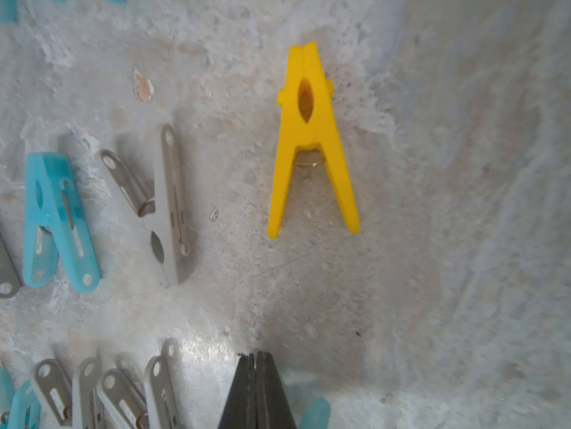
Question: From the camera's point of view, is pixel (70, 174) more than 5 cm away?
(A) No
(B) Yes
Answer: B

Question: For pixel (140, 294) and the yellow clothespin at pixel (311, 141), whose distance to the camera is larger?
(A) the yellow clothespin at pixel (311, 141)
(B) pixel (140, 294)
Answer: B

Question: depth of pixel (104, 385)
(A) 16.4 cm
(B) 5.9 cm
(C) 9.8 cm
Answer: C

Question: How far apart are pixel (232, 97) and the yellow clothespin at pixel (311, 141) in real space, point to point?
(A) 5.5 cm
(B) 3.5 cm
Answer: B

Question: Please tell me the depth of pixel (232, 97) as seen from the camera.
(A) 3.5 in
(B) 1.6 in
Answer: A

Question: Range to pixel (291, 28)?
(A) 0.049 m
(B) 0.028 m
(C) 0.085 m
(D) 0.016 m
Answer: C

